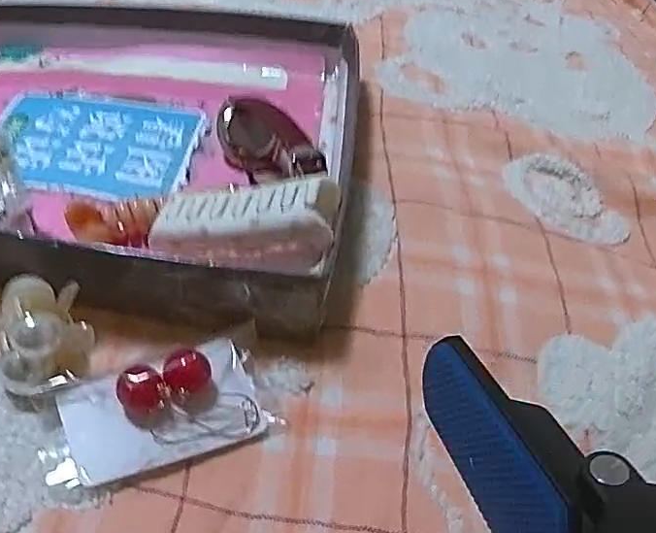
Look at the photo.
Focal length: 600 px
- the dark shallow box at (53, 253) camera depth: 8.2 in
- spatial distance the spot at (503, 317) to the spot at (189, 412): 5.2 in
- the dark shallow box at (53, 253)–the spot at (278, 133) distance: 4.4 in
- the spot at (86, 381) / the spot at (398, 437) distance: 4.5 in
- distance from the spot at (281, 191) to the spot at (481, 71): 9.9 in
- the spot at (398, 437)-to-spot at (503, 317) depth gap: 1.5 in
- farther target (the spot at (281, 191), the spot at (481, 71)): the spot at (481, 71)
